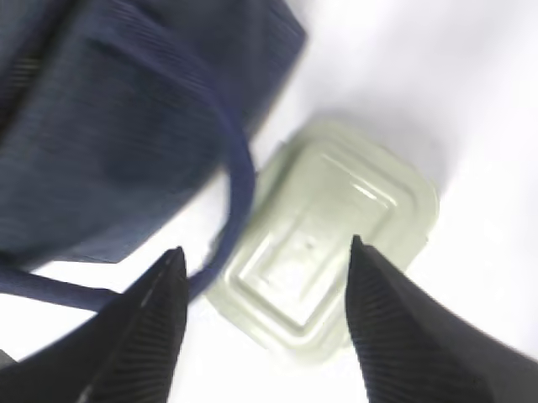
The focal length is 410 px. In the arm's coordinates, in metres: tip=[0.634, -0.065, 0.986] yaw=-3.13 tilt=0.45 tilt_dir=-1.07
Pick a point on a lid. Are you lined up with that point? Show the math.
Lid: at (328, 244)
Spot straight below the gripper: (311, 221)
Offset right in the picture ≈ 0.010 m
Offset up in the picture ≈ -0.014 m
Picture right, in the arm's axes = (cos(yaw), sin(yaw)) = (cos(-3.13), sin(-3.13)) = (-1.000, -0.012)
Picture up, in the arm's axes = (-sin(yaw), cos(yaw)) = (0.012, -1.000)
Move = offset right × picture right + offset up × picture up = 0.010 × (-1.000, -0.012) + (-0.014) × (0.012, -1.000) = (-0.010, 0.014) m
Target = tip + move = (0.634, -0.065) + (-0.010, 0.014) = (0.624, -0.051) m
Length of the move = √((-0.010)² + 0.014²) = 0.017 m
Lined up (within 0.02 m)? 0.017 < 0.02, so yes
